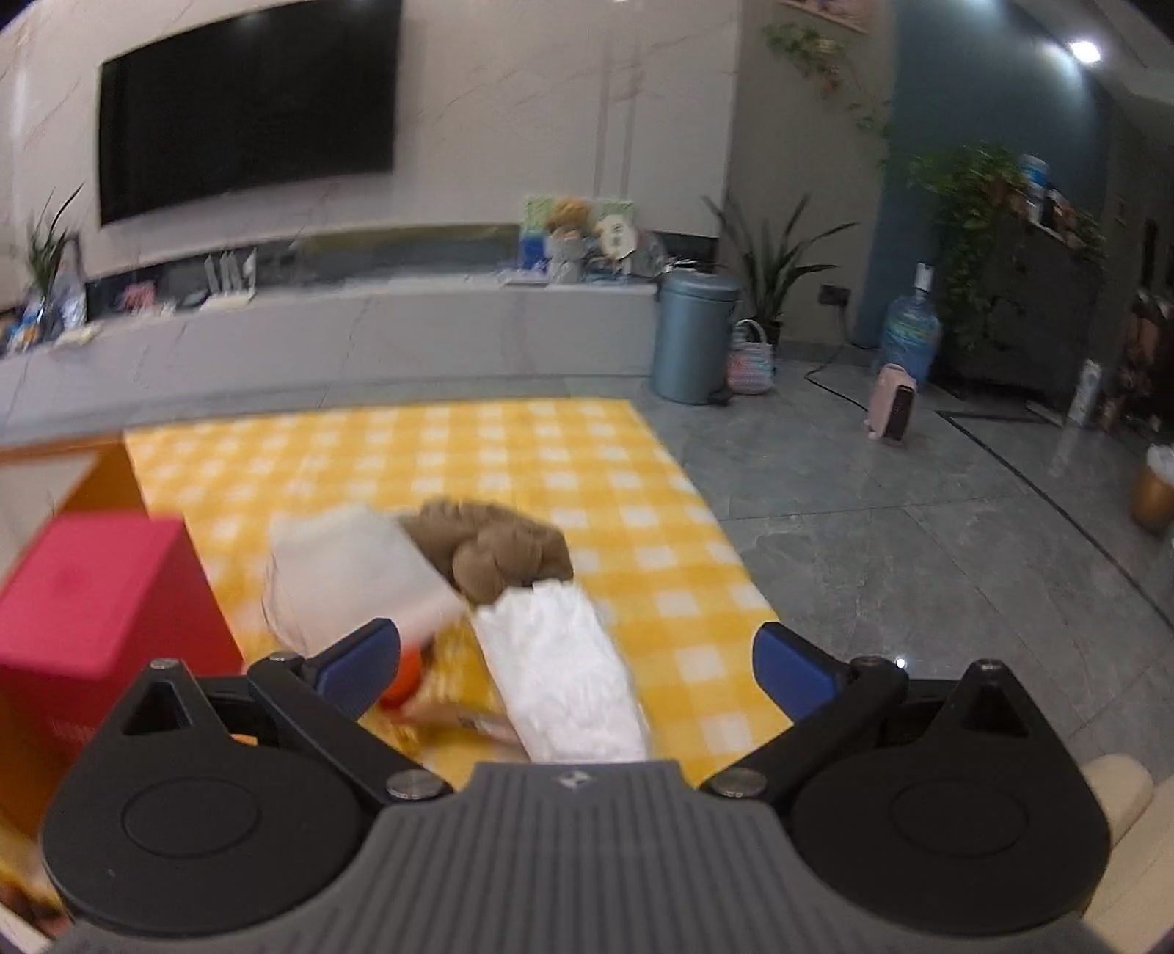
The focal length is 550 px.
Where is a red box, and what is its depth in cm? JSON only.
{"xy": [119, 604], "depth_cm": 18.8}
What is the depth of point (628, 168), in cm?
165.9
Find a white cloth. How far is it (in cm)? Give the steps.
Location: (560, 674)
Opposite edges: (504, 704), (620, 657)
Span in pixels = √((620 - 504)² + (704 - 657)²) = 125 px
Real span ≈ 6.1 cm
Depth = focal length · real span / span in pixels = 550 · 6.1 / 125 = 26.8 cm
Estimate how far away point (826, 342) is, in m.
2.178
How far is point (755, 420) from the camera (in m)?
1.614
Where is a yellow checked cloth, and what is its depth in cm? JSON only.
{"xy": [670, 588], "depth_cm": 40.0}
